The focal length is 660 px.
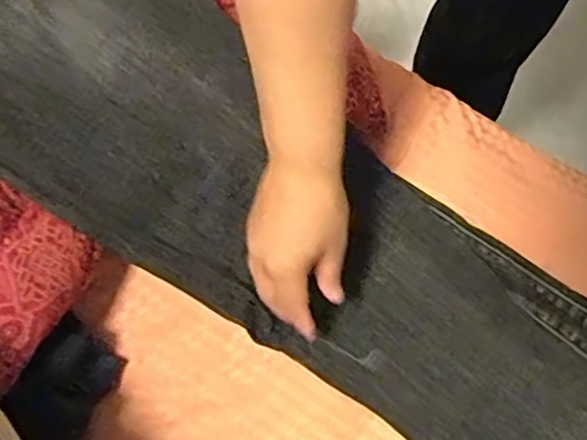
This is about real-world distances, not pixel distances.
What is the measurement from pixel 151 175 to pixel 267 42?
209 mm

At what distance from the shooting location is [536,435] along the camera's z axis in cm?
51.3

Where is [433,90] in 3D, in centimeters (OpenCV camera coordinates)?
(13.5, -12.4, 61.2)

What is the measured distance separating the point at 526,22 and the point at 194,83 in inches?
14.16

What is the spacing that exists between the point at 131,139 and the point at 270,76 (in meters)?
0.197

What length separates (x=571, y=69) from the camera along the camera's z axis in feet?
3.529

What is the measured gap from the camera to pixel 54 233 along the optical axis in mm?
526

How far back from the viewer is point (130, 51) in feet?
1.878

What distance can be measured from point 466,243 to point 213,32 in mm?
287

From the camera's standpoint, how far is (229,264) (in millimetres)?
560

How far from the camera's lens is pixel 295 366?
570 mm

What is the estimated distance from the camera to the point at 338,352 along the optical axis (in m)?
0.552

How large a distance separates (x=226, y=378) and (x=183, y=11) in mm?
318

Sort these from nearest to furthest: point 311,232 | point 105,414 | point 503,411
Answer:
point 311,232, point 503,411, point 105,414

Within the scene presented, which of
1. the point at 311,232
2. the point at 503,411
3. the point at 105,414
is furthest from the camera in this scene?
the point at 105,414

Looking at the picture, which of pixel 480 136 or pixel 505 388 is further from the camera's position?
pixel 480 136

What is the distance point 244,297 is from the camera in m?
0.555

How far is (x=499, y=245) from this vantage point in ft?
1.818

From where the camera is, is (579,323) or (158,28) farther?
(158,28)

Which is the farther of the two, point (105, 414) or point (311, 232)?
point (105, 414)

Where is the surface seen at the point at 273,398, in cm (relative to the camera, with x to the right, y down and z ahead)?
(-1.4, 15.1, 57.0)

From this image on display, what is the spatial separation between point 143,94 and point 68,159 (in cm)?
8.1

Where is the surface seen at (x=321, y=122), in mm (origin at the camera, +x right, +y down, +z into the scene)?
(19, -62, 411)
